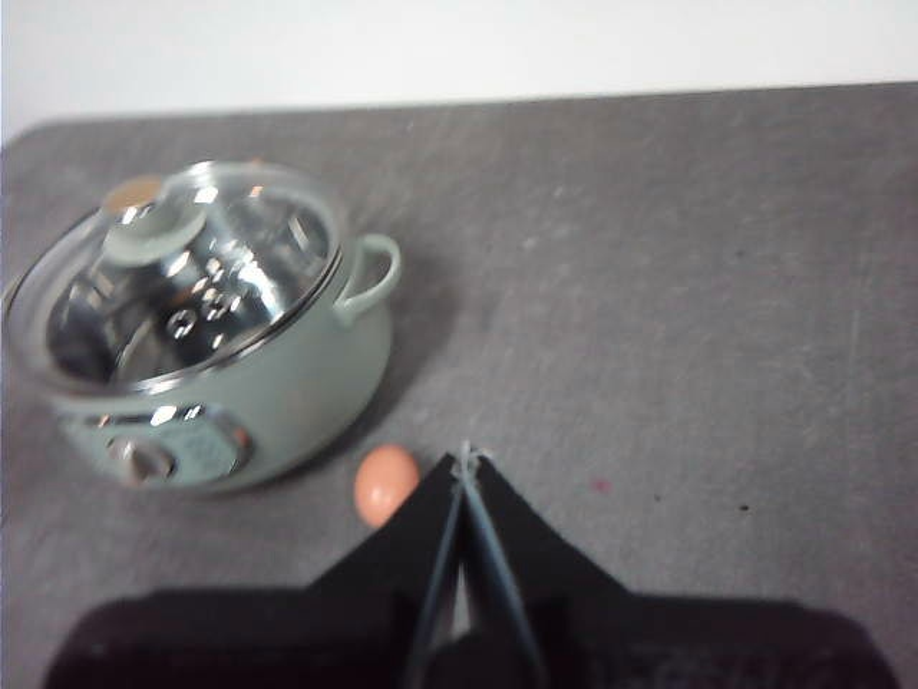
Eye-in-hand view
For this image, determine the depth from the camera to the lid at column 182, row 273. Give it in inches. 20.3 inches
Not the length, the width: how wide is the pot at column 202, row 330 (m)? 0.233 metres
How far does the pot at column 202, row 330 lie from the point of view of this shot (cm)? 53.0 centimetres
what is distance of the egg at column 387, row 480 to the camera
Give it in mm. 421 millimetres
